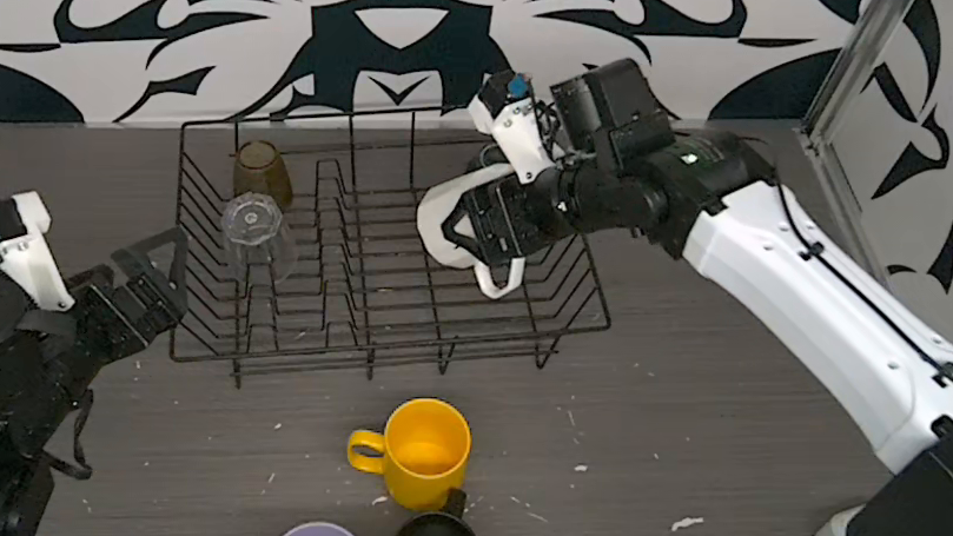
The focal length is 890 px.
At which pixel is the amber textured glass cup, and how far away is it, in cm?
(259, 170), 105.8 cm
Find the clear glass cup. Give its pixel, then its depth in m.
(255, 224), 0.985 m
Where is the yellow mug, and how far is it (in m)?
(422, 450), 0.918 m
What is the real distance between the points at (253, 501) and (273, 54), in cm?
58.6
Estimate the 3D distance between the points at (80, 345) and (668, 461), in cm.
61.9
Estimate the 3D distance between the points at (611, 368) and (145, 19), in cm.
71.6
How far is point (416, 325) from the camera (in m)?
1.01
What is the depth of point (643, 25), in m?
1.16
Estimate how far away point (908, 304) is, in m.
1.10
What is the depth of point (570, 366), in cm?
99.4
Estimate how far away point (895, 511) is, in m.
0.48
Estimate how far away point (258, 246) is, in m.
0.99
